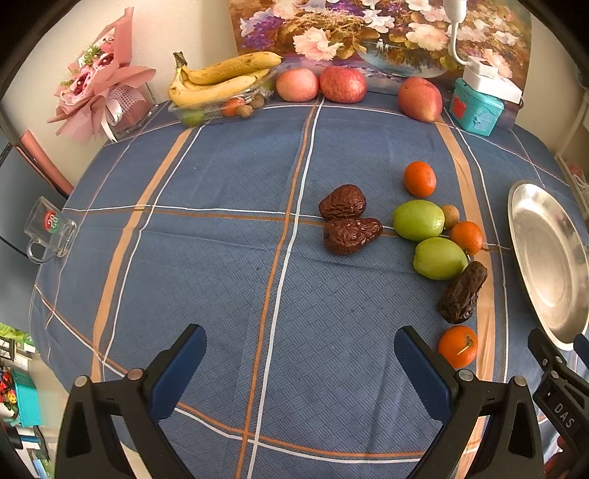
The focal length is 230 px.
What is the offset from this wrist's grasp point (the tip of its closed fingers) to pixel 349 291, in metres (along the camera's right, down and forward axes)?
(0.044, -0.007, 0.056)

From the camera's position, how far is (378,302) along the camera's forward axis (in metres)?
0.179

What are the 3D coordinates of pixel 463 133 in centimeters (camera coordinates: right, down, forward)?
(27.3, -20.6, 25.4)

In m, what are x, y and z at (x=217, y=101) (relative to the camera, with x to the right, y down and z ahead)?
(-0.125, -0.244, 0.273)

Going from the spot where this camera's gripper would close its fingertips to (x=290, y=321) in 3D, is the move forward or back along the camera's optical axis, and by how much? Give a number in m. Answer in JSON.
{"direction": "forward", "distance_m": 0.051}

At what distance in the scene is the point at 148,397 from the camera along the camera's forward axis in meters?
0.053

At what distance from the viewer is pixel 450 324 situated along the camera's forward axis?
0.529 feet

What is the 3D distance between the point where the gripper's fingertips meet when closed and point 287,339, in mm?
55

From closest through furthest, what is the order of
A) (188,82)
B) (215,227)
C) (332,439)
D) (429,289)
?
1. (332,439)
2. (429,289)
3. (215,227)
4. (188,82)

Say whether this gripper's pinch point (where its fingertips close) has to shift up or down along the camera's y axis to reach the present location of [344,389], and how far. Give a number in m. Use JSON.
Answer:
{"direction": "down", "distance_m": 0.067}

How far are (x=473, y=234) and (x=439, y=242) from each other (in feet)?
0.143

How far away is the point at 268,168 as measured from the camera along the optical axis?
0.254m

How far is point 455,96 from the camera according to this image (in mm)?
245

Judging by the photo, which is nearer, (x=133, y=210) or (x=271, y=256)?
(x=271, y=256)

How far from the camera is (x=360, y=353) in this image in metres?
0.164

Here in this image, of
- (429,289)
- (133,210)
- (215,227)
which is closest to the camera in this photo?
(429,289)

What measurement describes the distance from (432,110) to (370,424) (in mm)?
396

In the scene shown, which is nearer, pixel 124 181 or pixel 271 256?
pixel 271 256

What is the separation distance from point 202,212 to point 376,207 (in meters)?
0.190

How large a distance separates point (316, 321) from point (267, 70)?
0.395 m

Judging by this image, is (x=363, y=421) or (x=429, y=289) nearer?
(x=363, y=421)

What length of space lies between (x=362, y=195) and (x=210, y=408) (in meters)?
0.236

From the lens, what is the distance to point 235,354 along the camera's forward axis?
6.85 inches

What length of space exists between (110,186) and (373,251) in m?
0.460

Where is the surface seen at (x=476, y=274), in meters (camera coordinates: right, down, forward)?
(0.135, 0.012, 0.132)

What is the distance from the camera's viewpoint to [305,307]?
0.186m

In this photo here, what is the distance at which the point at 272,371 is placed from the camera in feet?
0.544
